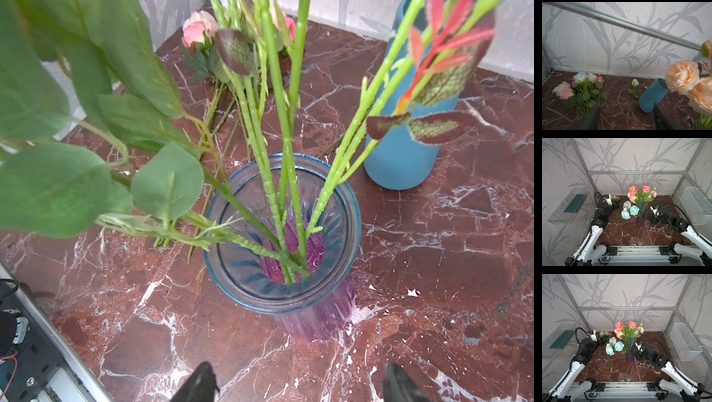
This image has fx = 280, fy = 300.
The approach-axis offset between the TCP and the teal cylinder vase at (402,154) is 10.9 inches.
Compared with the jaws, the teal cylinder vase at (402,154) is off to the right.
